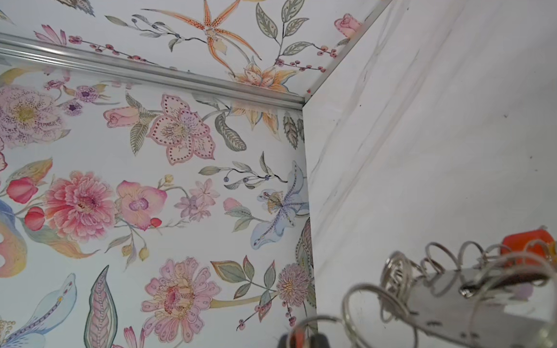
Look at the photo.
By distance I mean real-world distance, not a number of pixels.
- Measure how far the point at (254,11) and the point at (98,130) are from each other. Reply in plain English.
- I get 40.8 cm.
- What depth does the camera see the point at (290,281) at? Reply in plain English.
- It's roughly 76.9 cm from the lens.
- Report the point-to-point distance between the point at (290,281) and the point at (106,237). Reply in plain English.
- Best guess: 39.8 cm.
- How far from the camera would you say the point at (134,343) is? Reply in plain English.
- Approximately 62.6 cm.
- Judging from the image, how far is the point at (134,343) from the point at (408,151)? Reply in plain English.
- Roughly 58.7 cm.
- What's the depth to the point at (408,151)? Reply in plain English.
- Estimated at 48.2 cm.
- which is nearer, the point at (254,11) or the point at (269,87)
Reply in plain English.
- The point at (254,11), by the look of it.
